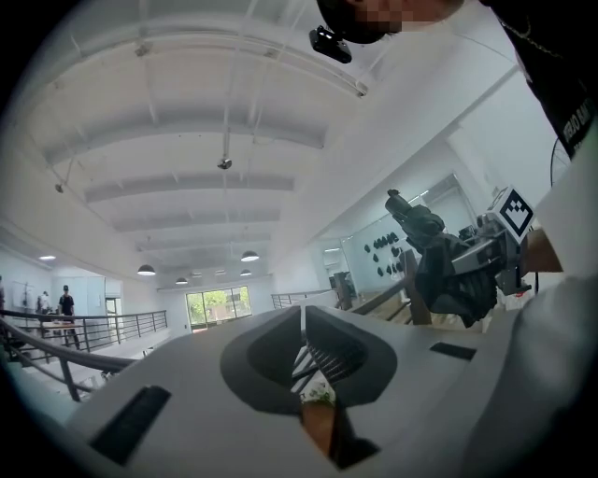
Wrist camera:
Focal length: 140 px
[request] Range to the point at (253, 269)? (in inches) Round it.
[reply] 251 inches
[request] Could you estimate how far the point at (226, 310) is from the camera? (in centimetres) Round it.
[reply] 561 centimetres
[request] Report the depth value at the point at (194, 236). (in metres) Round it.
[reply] 4.22 metres
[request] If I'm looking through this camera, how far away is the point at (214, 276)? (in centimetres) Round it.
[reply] 580 centimetres
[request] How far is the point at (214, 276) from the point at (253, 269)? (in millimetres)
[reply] 1867 millimetres
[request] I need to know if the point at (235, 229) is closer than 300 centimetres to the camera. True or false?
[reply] false
